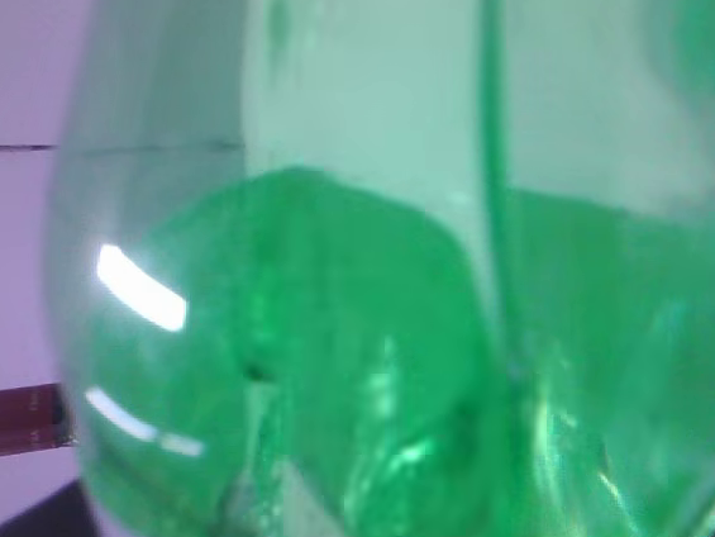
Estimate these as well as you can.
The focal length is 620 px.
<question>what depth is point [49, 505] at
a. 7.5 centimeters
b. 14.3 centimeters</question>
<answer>a</answer>
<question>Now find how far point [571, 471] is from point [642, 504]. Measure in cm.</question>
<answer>1.0 centimeters</answer>
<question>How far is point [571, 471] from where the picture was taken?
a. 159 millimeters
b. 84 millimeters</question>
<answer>b</answer>
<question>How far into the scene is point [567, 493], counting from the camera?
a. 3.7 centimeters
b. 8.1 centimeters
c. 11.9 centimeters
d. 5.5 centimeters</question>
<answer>b</answer>
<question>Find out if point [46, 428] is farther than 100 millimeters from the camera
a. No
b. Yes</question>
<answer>b</answer>
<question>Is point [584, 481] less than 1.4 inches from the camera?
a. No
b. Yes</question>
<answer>a</answer>
